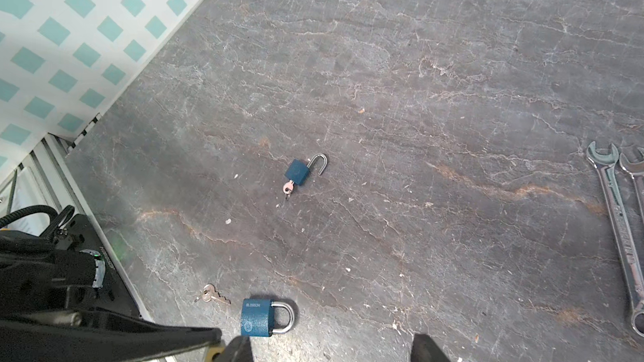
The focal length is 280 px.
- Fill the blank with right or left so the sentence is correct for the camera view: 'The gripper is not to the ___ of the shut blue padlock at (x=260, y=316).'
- Left
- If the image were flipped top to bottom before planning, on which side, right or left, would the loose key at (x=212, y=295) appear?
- Left
